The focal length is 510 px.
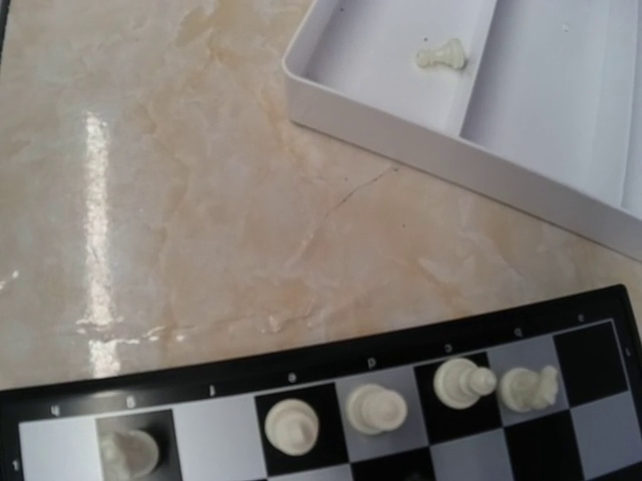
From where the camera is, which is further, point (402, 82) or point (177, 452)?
point (402, 82)

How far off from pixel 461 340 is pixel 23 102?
0.798ft

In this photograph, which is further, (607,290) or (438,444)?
(607,290)

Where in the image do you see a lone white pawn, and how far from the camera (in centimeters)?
[441,55], 25.6 centimeters

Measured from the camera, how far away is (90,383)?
18.9cm

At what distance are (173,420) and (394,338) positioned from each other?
92 mm

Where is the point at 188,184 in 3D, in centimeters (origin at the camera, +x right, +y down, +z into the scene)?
(-5.9, -2.6, 23.2)

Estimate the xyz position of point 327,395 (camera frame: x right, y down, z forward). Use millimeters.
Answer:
(4, 59, 191)

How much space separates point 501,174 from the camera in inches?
8.44

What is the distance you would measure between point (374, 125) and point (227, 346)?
0.113 metres

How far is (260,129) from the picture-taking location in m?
0.243

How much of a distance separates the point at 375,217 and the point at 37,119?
177mm

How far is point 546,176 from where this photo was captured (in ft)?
0.663

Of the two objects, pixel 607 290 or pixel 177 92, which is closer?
pixel 607 290

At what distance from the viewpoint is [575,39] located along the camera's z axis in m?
0.271

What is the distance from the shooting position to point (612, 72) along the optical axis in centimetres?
26.6

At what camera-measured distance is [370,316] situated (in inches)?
8.62

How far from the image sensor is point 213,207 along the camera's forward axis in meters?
0.229
